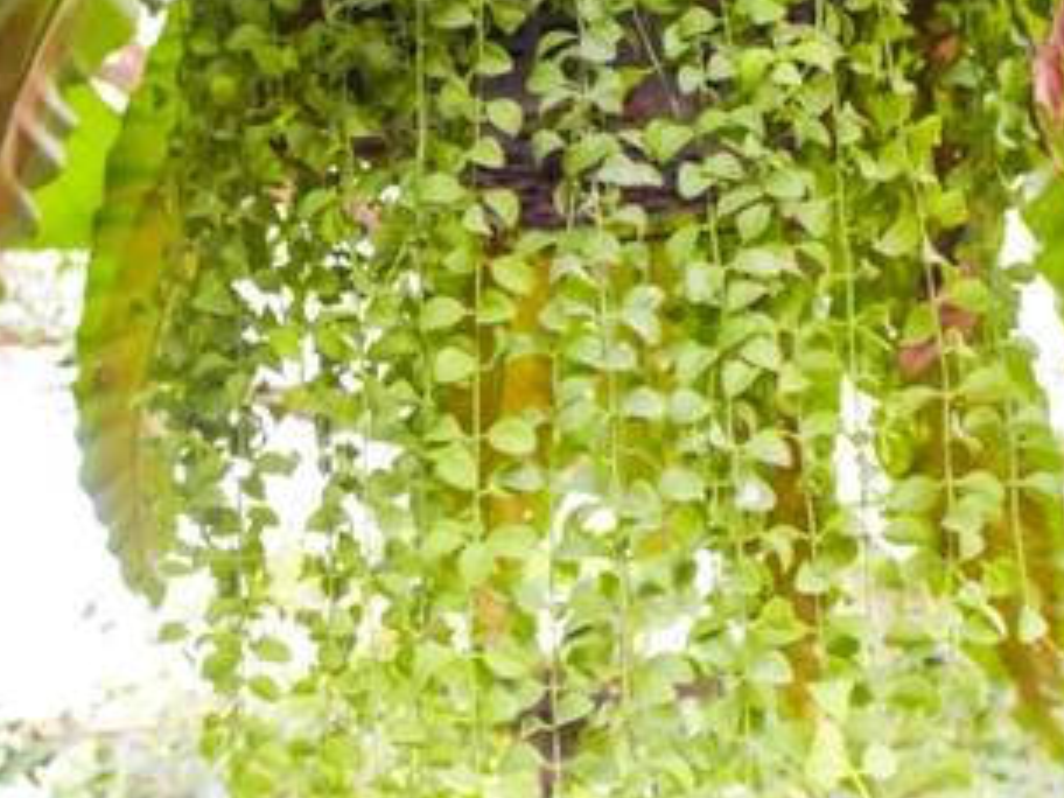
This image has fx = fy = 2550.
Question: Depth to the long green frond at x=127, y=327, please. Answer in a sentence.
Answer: The estimated depth of the long green frond at x=127, y=327 from the camera is 174.8 centimetres.

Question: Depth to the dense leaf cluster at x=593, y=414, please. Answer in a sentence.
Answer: The estimated depth of the dense leaf cluster at x=593, y=414 from the camera is 124.1 centimetres.

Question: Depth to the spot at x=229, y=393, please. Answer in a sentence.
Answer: The estimated depth of the spot at x=229, y=393 from the camera is 135.1 centimetres.

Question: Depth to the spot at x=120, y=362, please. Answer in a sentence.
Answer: The estimated depth of the spot at x=120, y=362 from the camera is 174.7 centimetres.

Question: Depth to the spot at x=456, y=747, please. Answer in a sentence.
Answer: The estimated depth of the spot at x=456, y=747 from the camera is 128.6 centimetres.

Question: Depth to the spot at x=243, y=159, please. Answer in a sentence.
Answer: The estimated depth of the spot at x=243, y=159 from the camera is 138.6 centimetres.

